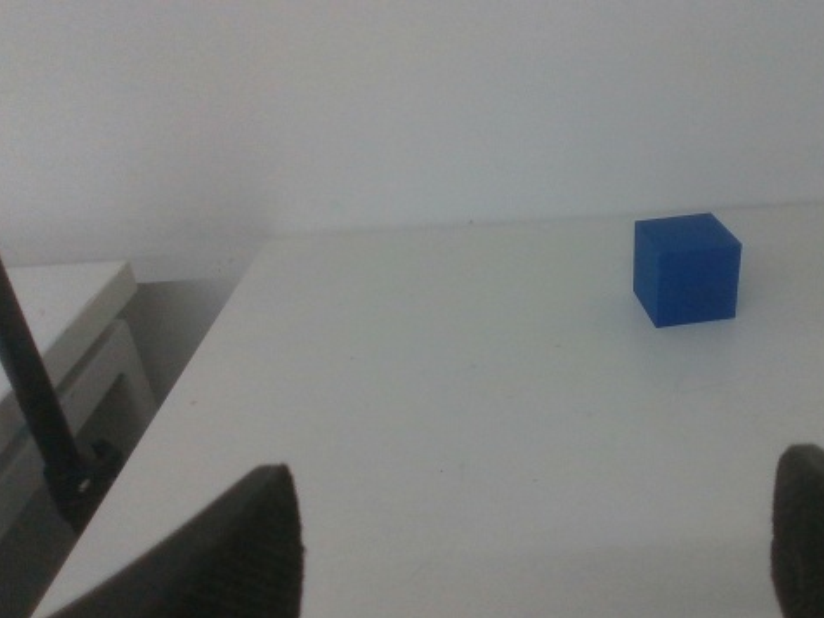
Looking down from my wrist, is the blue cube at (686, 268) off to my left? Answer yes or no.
No
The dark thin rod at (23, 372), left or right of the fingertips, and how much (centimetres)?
Roughly 28.5 cm left.
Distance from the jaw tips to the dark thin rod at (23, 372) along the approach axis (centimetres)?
About 30.8 cm along the axis.
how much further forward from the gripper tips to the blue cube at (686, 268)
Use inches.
13.5 in or so.
